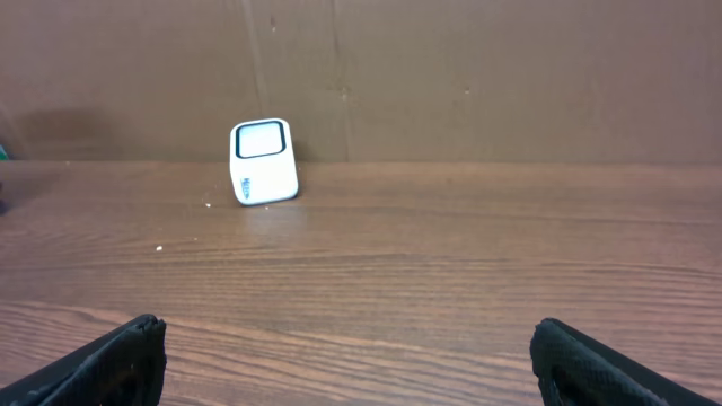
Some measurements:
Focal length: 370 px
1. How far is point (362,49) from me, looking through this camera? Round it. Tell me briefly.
Approximately 55 centimetres.
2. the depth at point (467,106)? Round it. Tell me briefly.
About 56 centimetres from the camera.
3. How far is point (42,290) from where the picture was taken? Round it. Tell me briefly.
Somewhere near 39 centimetres.
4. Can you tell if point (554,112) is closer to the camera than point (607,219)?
no
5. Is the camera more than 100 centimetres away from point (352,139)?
no
